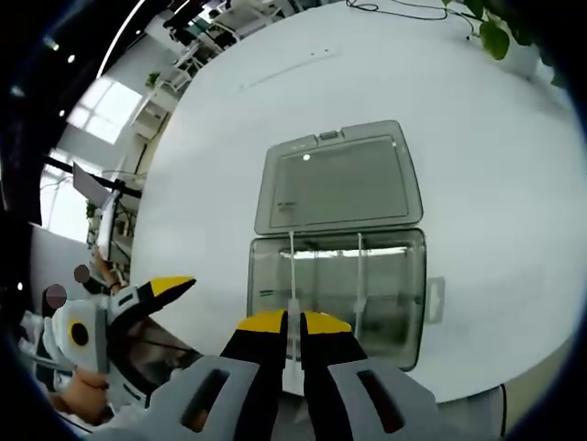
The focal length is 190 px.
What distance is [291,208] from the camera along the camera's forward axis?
20.4 cm

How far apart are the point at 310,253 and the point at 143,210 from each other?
610 millimetres

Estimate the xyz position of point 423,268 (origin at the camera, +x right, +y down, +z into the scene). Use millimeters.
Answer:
(95, 32, 118)

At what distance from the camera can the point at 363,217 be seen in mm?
166

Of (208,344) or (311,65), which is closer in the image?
(208,344)

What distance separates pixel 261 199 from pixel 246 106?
26.7 cm

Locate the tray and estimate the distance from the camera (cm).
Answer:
[394, 292], 15.9 cm

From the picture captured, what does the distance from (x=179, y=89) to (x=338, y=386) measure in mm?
3886

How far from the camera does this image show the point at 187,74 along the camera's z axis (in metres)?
2.032

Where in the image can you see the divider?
(292, 323)

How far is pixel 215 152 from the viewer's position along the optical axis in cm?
35.3

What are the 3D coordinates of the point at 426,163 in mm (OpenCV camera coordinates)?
(145, -66, 168)

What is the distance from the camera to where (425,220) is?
0.527 feet

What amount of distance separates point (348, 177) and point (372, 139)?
54 mm

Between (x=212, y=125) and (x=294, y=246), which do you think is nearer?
(x=294, y=246)

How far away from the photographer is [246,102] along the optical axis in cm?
35.3

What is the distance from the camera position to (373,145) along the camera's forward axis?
0.181 m

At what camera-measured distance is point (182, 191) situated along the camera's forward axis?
38.3 centimetres

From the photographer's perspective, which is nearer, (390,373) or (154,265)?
(390,373)
